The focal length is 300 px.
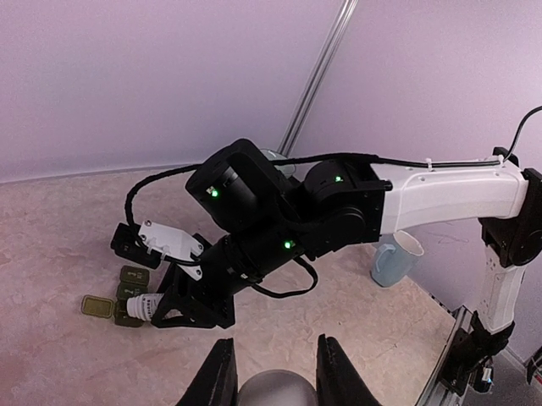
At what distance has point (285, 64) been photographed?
0.772 metres

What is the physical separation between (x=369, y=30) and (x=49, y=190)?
2.914 feet

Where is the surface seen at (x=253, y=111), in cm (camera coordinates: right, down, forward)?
(-5.1, -25.8, 81.0)

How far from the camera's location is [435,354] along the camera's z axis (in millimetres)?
482

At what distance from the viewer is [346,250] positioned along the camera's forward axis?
67.9 cm

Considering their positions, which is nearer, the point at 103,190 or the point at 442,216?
the point at 442,216

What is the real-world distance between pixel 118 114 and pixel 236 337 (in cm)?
48.8

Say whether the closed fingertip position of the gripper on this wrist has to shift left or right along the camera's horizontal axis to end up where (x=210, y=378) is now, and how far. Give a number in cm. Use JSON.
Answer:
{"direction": "left", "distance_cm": 1.7}

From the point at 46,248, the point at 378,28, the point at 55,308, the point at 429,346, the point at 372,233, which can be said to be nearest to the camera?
the point at 372,233

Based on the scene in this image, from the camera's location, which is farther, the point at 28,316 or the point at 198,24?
the point at 198,24

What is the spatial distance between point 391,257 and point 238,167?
0.448 metres

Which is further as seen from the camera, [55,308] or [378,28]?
[378,28]

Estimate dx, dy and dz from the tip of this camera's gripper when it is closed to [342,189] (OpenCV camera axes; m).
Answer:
(0.056, -0.062, 0.144)

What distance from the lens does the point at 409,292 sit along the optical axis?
0.630m

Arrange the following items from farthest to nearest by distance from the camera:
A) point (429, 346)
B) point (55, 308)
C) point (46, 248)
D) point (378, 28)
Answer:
1. point (378, 28)
2. point (429, 346)
3. point (46, 248)
4. point (55, 308)

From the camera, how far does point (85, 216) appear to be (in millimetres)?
451

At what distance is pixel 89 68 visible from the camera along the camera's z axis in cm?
44.6

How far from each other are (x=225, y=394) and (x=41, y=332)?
0.346 m

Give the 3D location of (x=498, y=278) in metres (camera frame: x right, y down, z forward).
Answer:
(0.330, 0.110, 0.340)

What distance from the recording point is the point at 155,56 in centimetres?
52.6

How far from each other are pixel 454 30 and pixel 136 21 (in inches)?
28.82

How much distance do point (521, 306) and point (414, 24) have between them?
78.5 cm

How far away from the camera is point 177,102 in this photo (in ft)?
2.075

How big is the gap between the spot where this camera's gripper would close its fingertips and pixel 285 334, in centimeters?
36.2

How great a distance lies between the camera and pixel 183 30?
0.526 meters

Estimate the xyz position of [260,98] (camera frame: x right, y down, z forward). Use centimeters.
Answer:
(-3.2, -29.0, 79.2)

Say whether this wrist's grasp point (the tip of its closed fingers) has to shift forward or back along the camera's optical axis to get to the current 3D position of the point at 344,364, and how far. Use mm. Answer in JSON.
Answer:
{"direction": "back", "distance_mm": 21}
